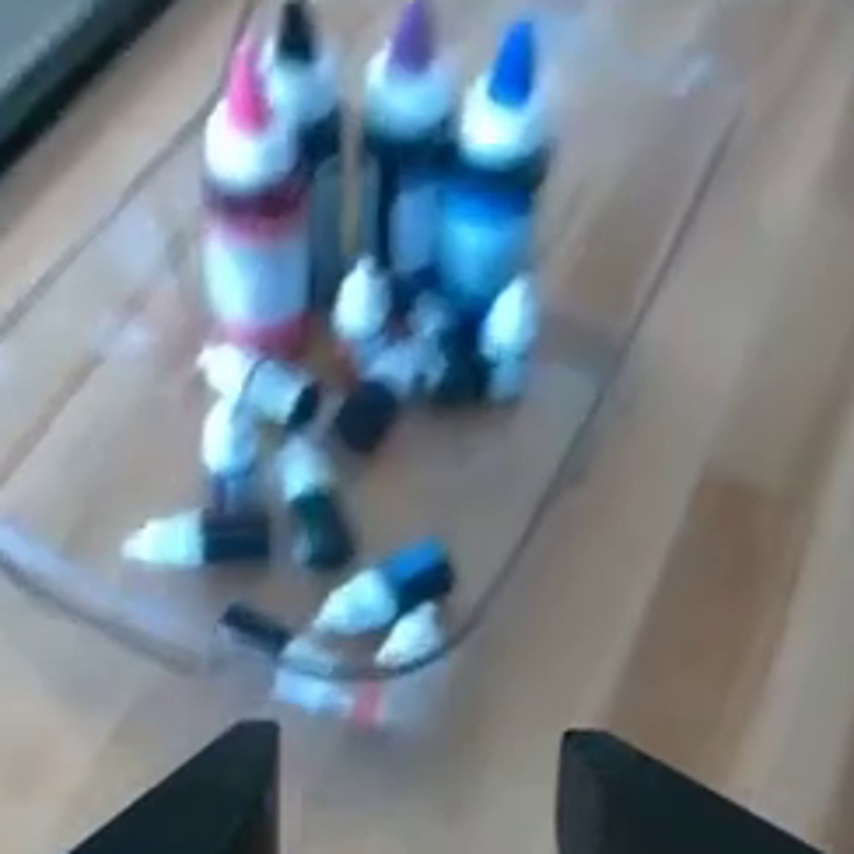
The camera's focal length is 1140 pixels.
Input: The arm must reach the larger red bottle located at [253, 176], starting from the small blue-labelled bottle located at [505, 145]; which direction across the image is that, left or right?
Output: left
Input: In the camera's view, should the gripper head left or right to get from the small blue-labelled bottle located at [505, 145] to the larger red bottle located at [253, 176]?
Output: left
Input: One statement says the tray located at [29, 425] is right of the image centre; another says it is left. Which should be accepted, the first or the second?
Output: the second
